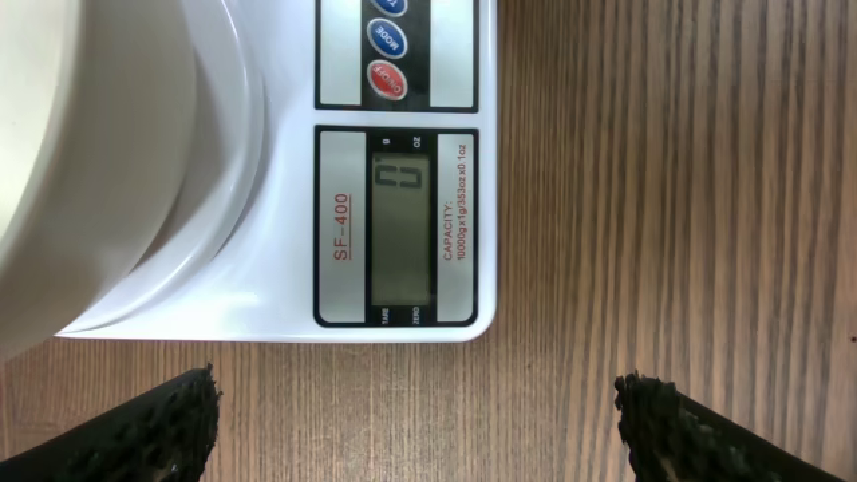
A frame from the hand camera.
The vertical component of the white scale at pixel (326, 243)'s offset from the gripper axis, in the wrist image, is 0.008 metres up.
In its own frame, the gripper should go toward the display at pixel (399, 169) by 0.010 metres left and 0.029 metres up.
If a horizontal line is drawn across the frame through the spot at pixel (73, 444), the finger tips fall above it.
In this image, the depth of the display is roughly 0.148 metres.
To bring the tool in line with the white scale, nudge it left.
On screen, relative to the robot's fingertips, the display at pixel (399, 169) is higher.
